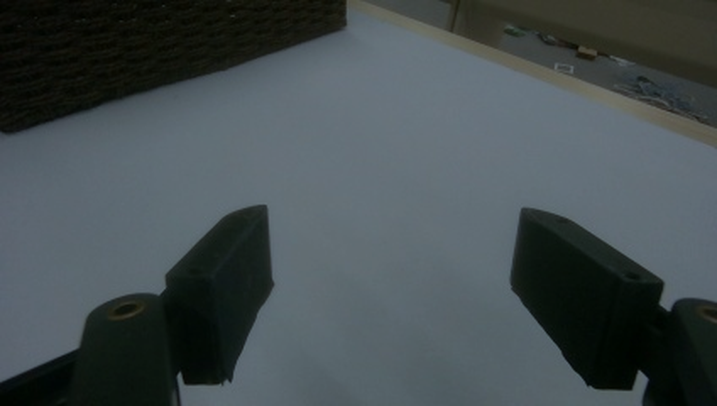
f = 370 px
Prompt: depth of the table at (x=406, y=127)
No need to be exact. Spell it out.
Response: Thirty-two centimetres.

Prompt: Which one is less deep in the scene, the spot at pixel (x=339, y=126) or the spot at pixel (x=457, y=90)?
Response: The spot at pixel (x=339, y=126).

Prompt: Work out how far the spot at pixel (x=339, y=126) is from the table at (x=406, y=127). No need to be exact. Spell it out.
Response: Six centimetres.

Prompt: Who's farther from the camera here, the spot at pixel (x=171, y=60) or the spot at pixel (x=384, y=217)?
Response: The spot at pixel (x=171, y=60).

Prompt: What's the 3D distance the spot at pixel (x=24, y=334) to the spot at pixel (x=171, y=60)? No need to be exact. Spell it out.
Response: Twenty-five centimetres.

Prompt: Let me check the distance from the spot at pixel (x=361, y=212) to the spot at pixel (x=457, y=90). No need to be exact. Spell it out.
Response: Twenty-one centimetres.

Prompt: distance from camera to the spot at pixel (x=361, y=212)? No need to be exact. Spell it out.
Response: Twenty-five centimetres.

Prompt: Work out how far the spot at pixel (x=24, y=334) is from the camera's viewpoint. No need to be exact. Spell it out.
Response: Eighteen centimetres.

